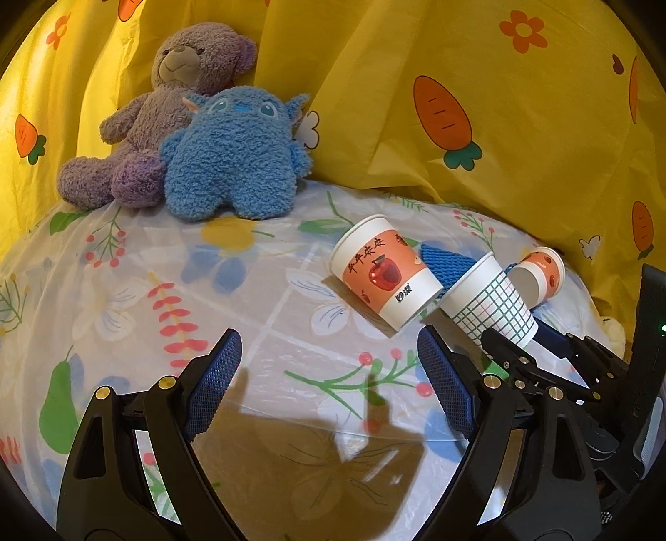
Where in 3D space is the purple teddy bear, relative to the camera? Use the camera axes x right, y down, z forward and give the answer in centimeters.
[-21.6, -30.8, 26.7]

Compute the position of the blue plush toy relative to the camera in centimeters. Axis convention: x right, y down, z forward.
[-10.2, -12.3, 25.6]

